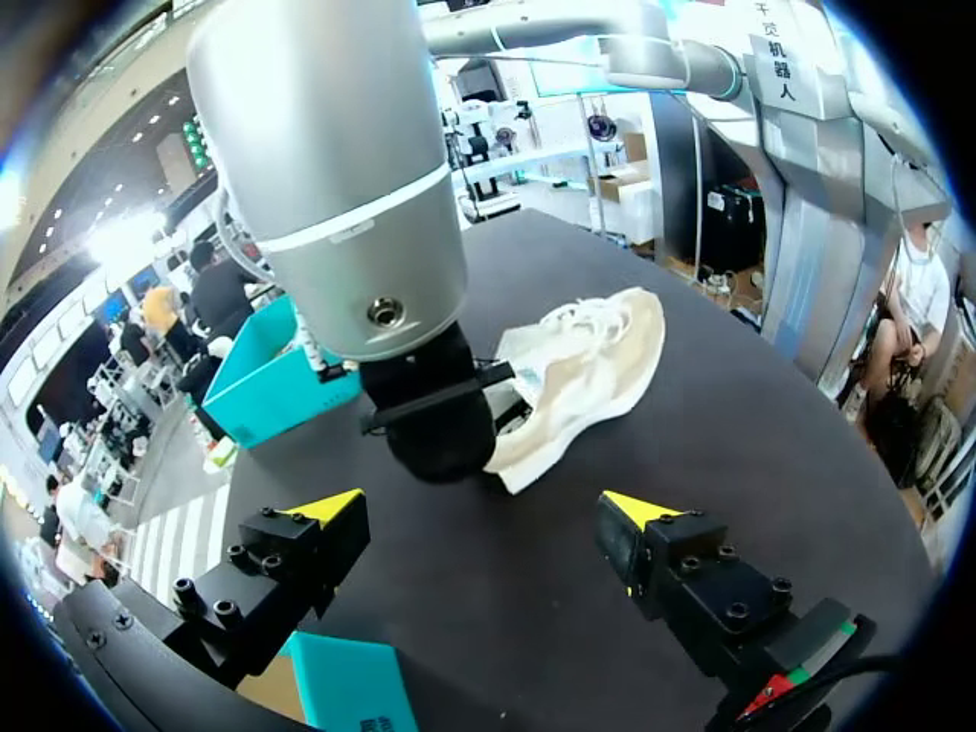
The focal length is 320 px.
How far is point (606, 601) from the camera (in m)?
0.229
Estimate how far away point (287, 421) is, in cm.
51.9
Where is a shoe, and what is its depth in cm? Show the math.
Location: (587, 375)
Opposite edges: (527, 326), (598, 421)
Span in pixels = sqrt((598 - 527)**2 + (421 - 326)**2) = 119 px
Actual span ~ 12.2 cm
Depth = focal length * actual span / span in pixels = 320 * 12.2 / 119 = 32.8 cm
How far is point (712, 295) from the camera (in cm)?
159.8
